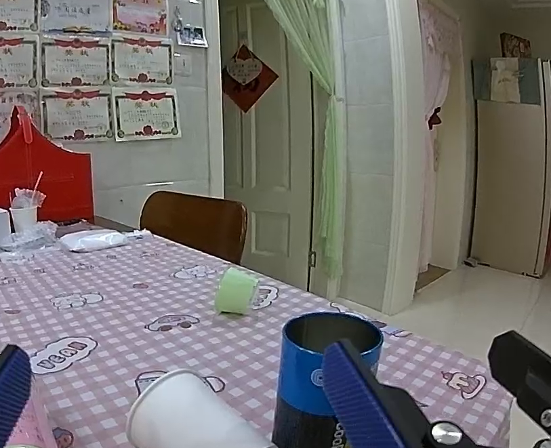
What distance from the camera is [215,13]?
1659 millimetres

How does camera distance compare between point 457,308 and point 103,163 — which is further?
point 457,308

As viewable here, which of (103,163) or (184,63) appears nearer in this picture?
(103,163)

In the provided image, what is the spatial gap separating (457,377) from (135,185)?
4.482 ft

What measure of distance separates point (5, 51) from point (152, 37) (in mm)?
576

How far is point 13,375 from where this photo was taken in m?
0.09

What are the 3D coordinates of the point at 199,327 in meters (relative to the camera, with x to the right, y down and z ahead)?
(-0.093, 0.130, 0.510)

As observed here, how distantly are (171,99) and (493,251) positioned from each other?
292.2 cm

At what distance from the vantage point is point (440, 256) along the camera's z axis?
321.8cm

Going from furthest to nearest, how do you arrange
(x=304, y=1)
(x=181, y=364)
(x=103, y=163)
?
1. (x=304, y=1)
2. (x=103, y=163)
3. (x=181, y=364)

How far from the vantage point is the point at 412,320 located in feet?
7.46

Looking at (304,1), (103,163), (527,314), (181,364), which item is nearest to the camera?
(181,364)

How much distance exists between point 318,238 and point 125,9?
1.65m

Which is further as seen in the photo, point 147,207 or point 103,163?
point 103,163

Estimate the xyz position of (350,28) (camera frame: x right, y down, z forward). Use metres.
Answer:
(0.485, -1.112, 2.228)

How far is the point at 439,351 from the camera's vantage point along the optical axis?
45.7cm

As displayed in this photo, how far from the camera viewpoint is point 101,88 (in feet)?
4.45

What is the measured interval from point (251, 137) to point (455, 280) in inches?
72.52

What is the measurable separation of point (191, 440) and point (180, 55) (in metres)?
1.60

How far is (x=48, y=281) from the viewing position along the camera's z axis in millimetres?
632

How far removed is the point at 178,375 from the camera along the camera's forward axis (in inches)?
10.62

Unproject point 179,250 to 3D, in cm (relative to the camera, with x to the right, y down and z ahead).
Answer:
(-19.8, 5.5, 85.4)

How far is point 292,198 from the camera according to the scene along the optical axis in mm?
2515
